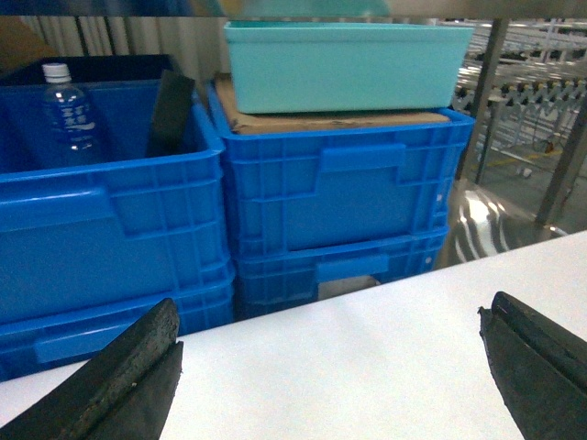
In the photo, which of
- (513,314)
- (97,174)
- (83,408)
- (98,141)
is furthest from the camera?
(98,141)

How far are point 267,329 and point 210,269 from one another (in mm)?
99

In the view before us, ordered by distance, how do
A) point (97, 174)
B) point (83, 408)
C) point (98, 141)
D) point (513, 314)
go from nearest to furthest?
1. point (83, 408)
2. point (513, 314)
3. point (97, 174)
4. point (98, 141)

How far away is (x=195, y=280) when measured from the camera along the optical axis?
40.1 centimetres

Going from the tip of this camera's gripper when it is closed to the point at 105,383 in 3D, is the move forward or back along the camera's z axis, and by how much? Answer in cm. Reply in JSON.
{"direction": "back", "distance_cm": 3.2}

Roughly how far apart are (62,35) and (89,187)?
1.483 meters

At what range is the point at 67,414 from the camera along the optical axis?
62 millimetres

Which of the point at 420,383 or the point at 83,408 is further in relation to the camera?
the point at 420,383

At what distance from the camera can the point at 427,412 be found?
0.340m

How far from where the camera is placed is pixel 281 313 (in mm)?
448

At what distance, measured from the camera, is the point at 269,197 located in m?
0.425

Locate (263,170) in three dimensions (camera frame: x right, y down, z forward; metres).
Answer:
(-0.040, -0.064, 0.406)

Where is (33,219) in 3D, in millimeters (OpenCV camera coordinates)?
(-219, -7, 303)

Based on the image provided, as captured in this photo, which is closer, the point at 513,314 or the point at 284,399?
the point at 513,314

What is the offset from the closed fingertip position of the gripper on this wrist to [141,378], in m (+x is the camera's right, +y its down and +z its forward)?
(-0.043, 0.010, -0.021)

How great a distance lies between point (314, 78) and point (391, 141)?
0.123 meters

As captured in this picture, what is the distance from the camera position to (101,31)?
1448 millimetres

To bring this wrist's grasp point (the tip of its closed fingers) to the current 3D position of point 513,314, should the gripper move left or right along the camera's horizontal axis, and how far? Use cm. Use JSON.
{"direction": "right", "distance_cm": 4.4}

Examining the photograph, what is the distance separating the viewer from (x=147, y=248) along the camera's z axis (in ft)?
1.192

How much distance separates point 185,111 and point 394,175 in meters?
0.292

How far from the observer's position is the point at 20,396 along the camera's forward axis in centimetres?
35.0

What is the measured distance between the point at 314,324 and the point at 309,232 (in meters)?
0.112

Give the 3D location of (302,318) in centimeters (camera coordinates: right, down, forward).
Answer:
(0.3, 10.8, 44.4)

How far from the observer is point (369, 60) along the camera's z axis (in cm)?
45.0

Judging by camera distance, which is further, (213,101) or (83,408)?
(213,101)

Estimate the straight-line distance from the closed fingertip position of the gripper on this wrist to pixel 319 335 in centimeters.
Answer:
33.7

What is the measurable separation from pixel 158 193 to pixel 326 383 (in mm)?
246
